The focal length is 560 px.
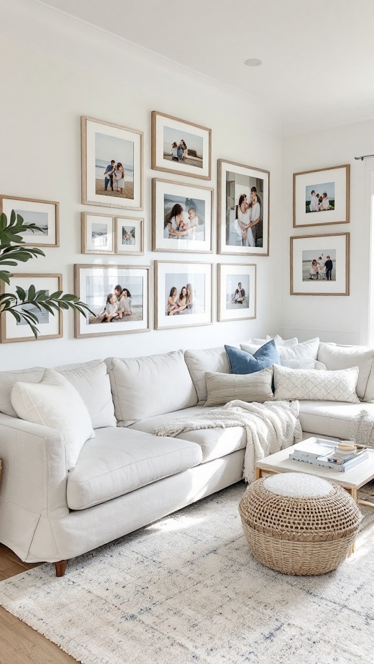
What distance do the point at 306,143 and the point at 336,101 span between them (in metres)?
0.57

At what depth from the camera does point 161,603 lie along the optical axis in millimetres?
2271

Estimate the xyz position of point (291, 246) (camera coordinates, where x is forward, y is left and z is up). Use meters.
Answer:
(5.45, -1.02, 0.83)

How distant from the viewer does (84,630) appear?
209cm

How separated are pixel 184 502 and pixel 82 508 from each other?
2.51ft

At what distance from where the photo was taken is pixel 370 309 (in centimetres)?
499

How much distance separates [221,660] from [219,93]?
4.13 meters

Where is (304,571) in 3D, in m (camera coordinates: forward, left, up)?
(2.45, -0.51, -1.05)

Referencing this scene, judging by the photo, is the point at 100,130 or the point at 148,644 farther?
the point at 100,130

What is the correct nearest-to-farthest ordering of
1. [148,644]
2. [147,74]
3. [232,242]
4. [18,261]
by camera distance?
[148,644] → [18,261] → [147,74] → [232,242]

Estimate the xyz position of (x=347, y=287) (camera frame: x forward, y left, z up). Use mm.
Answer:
(5074, -1449, 403)

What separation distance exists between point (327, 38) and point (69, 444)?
2.99 meters

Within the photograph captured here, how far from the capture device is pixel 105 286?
3.85 meters

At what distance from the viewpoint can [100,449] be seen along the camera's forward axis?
2.89 meters

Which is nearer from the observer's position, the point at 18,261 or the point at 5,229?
the point at 5,229

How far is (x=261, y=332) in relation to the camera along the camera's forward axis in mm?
5406

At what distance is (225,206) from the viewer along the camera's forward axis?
15.8ft

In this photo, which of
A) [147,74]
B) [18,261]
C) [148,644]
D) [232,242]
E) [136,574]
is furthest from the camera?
[232,242]

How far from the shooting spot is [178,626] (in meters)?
2.12

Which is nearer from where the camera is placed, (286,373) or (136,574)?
(136,574)

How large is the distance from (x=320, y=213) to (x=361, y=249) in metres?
0.54

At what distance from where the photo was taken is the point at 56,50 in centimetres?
344

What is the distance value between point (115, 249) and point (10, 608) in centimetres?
238
